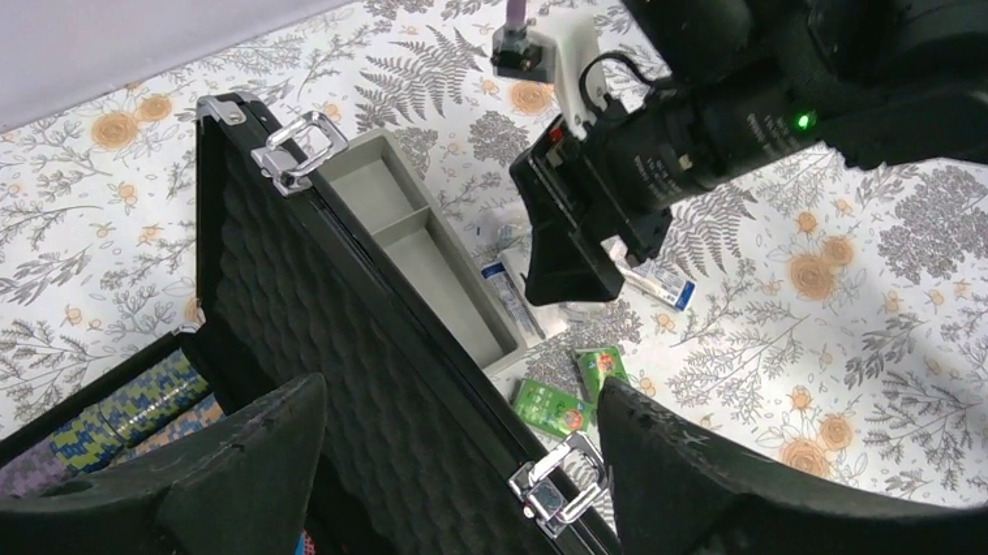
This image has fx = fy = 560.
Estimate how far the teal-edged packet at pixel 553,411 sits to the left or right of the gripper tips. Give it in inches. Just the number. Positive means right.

2.8

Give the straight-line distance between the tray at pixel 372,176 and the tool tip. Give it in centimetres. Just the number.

39.4

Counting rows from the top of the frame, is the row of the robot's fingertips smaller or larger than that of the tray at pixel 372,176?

larger

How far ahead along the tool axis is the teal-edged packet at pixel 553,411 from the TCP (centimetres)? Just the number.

14.4

